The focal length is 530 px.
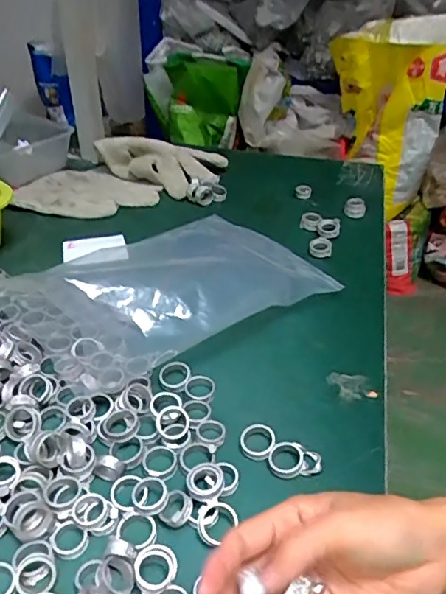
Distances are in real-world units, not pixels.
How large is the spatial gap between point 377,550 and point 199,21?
2.132 m

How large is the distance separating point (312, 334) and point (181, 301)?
141 millimetres

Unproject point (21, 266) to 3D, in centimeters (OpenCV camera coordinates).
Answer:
(-23.1, -3.5, 61.0)

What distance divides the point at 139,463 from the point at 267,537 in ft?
0.527

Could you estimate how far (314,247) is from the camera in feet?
2.090

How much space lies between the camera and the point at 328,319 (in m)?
0.539

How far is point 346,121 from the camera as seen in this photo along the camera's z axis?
179.2cm

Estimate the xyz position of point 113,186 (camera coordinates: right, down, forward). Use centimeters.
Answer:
(-15.7, -15.9, 76.1)

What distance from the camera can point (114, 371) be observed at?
46.3cm

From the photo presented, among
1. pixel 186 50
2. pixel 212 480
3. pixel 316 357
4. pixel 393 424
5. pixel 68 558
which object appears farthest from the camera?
pixel 186 50

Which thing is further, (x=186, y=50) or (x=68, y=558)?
(x=186, y=50)

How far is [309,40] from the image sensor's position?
2.067m

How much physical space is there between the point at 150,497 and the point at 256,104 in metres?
1.522

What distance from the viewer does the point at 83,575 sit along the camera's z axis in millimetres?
339

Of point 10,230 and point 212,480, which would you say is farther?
point 10,230

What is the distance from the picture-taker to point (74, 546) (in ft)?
1.189

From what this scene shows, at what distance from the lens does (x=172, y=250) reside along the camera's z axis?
58.3cm

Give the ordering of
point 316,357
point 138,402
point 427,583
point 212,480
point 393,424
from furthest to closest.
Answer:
1. point 393,424
2. point 316,357
3. point 138,402
4. point 212,480
5. point 427,583

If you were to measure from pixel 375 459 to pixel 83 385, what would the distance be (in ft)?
0.821

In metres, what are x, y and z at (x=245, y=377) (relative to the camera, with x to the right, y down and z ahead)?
(0.021, 0.074, 0.479)

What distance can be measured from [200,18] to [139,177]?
5.131ft

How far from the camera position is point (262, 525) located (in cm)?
27.6

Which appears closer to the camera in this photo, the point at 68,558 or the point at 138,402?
the point at 68,558
